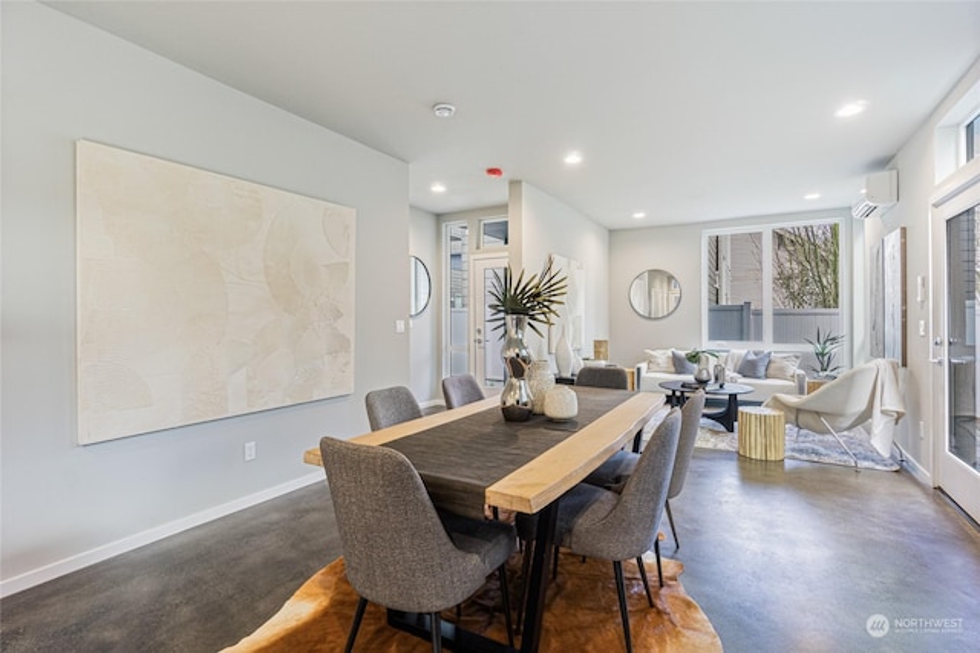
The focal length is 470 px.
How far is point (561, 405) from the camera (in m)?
2.207
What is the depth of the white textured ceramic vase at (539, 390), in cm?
236.9
